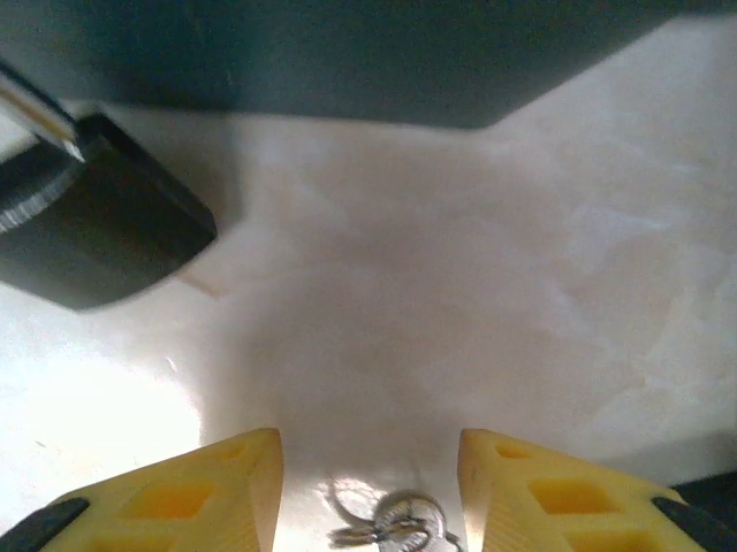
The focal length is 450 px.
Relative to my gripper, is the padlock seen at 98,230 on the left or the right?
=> Easy: left.
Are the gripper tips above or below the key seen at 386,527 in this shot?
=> In the shot, the gripper tips are above the key seen at 386,527.
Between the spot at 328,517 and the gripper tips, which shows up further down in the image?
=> The spot at 328,517 is further down in the image.
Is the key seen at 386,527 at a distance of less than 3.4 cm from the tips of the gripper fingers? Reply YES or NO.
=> YES
